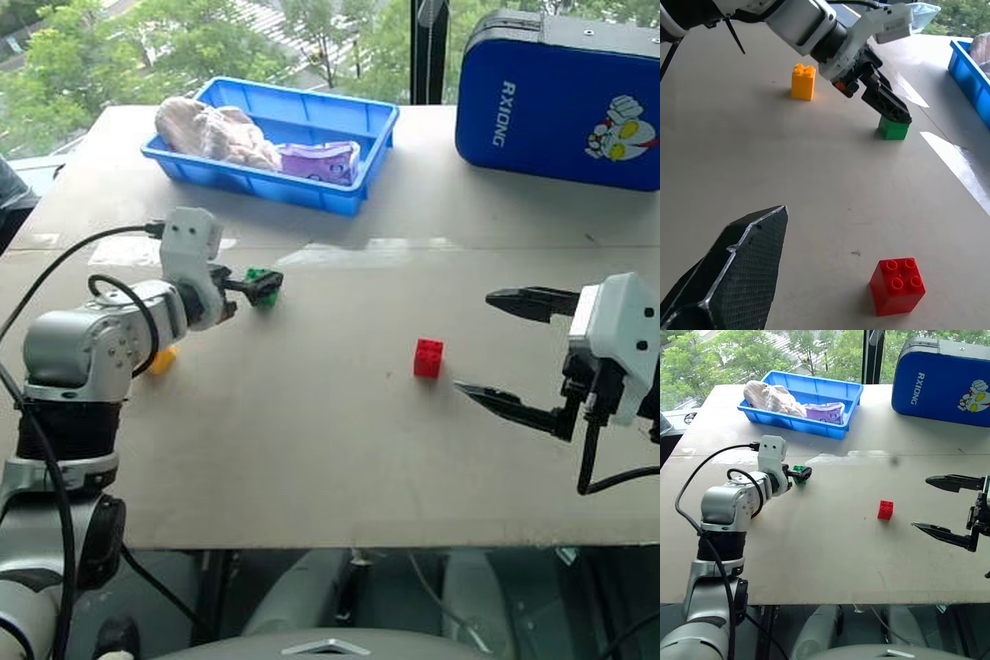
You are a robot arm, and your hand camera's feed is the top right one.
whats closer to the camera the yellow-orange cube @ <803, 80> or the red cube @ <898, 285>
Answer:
the red cube
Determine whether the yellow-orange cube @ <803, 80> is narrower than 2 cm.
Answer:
no
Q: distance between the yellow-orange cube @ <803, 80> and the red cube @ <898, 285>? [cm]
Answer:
roughly 30.2 cm
